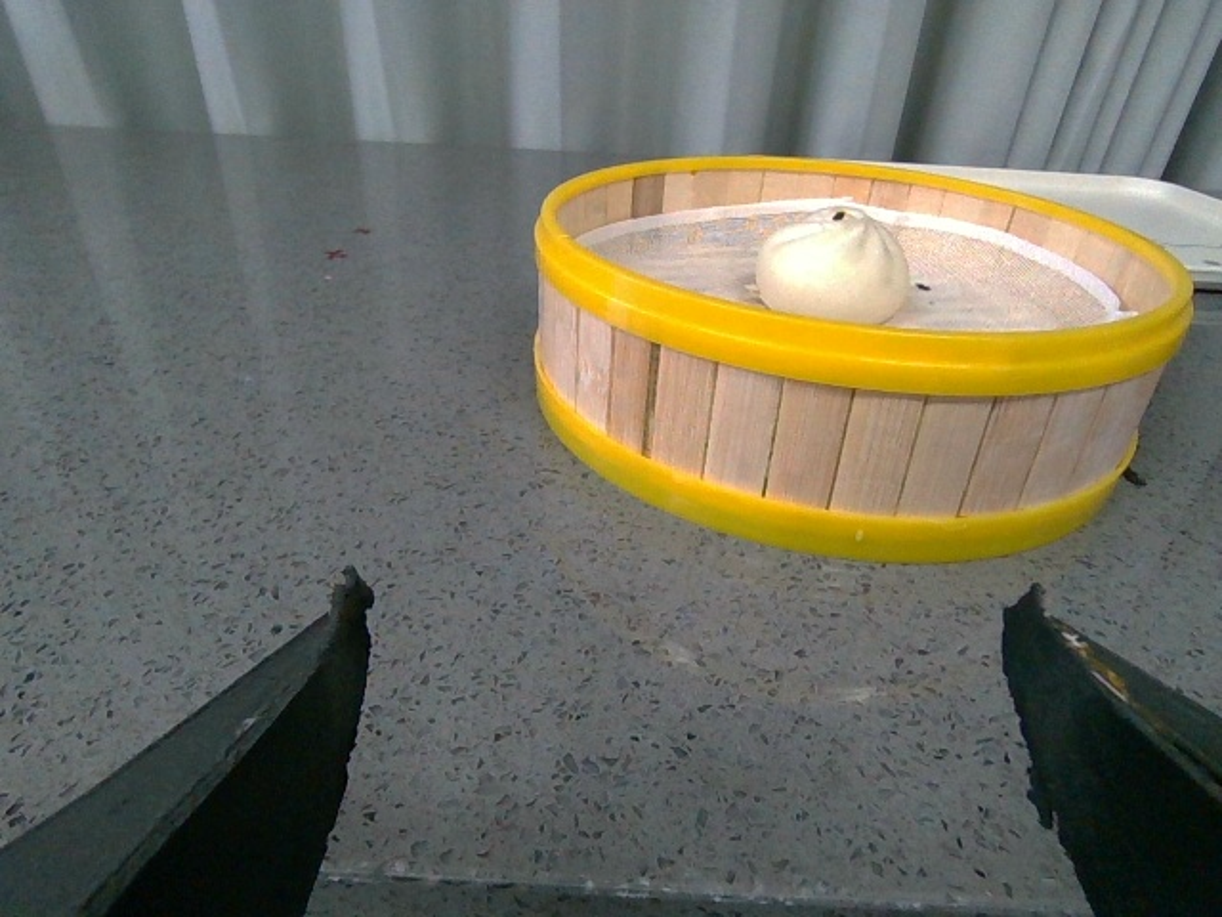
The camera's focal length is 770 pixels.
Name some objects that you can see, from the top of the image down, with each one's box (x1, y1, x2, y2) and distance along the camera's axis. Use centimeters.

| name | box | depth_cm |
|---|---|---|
| round wooden steamer basket | [535, 157, 1191, 562] | 20.1 |
| white tray | [905, 164, 1222, 288] | 59.3 |
| white steamed bun | [756, 206, 911, 323] | 27.5 |

